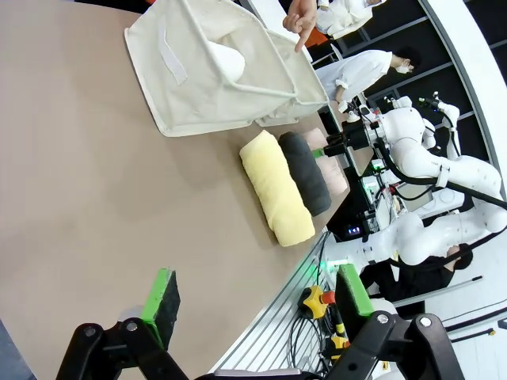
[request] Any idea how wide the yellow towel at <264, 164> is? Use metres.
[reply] 0.072 m
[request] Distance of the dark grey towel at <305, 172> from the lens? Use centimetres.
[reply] 66.3 cm
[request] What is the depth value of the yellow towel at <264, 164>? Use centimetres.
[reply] 52.9 cm
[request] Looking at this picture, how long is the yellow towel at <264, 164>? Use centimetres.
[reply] 21.0 cm
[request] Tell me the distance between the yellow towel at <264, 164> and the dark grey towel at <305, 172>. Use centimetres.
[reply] 16.7 cm
